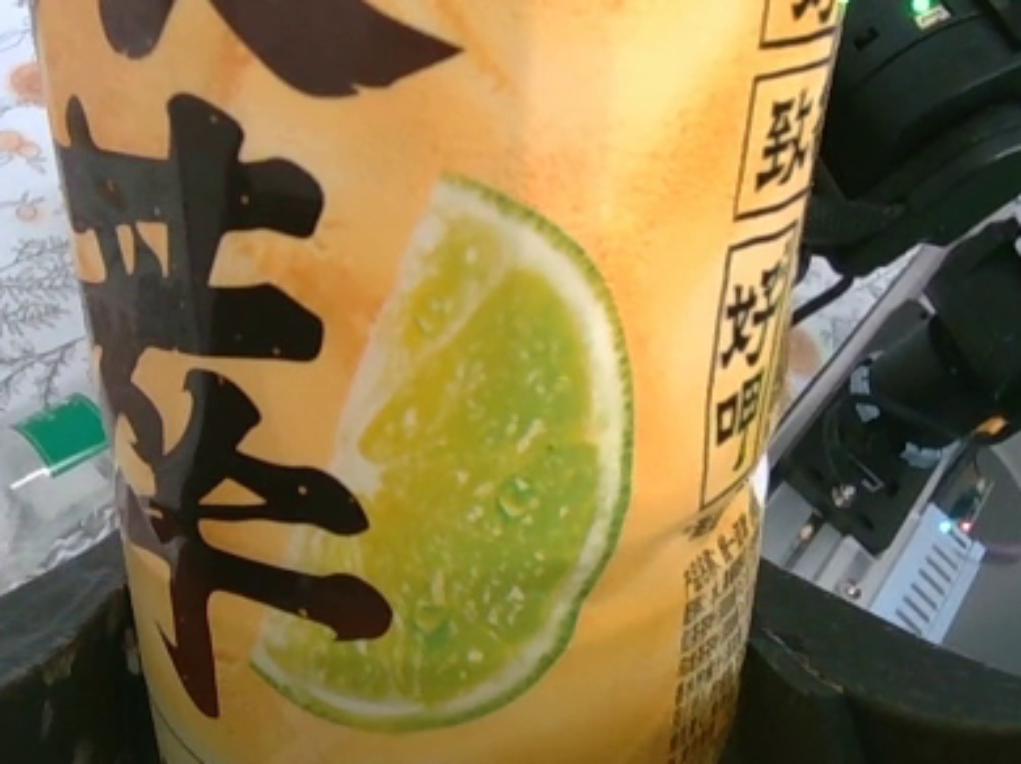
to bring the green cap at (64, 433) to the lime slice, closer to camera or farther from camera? Closer.
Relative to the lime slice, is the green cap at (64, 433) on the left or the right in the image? Left.
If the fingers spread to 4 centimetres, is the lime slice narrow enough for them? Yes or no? Yes.
